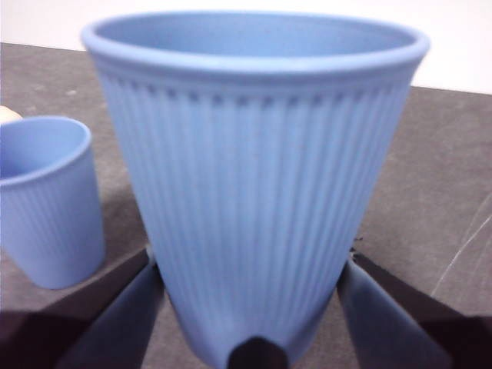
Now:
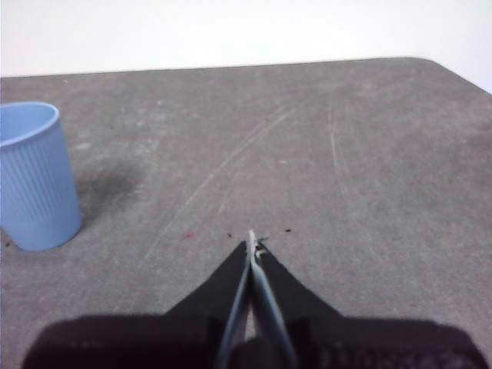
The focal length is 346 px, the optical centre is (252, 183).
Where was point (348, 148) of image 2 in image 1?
out of view
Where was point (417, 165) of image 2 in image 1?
out of view
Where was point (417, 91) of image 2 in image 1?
out of view
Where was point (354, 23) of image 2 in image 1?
out of view
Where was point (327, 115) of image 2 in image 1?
out of view
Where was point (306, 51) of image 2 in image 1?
out of view
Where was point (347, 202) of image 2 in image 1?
out of view
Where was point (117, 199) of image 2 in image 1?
hidden
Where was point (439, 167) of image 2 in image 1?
out of view
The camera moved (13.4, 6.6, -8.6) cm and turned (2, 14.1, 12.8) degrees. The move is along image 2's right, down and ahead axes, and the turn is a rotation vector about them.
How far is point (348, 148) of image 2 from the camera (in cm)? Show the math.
Same point in image 1: out of view, so can't triangulate
Depth by eye ~ 42.3 cm
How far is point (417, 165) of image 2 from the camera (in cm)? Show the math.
Same point in image 1: out of view, so can't triangulate
Depth by eye ~ 38.7 cm
